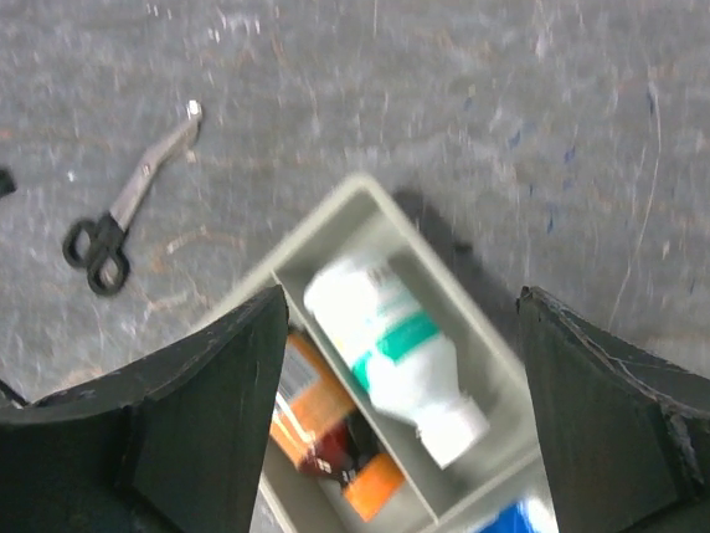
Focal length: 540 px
* **gap fingertips the small bottle at pixel 396,349:** 8.9 cm
* **side shift to align with the scissors at pixel 93,252:** 21.3 cm left
